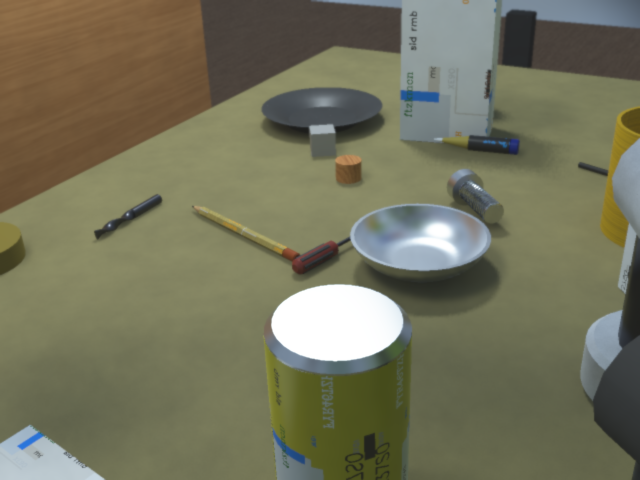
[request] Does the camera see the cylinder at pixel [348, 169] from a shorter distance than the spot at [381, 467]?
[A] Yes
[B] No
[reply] [B] No
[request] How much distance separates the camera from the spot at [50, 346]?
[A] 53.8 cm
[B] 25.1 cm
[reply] [A] 53.8 cm
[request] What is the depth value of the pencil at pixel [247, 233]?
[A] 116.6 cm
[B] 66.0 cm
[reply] [B] 66.0 cm
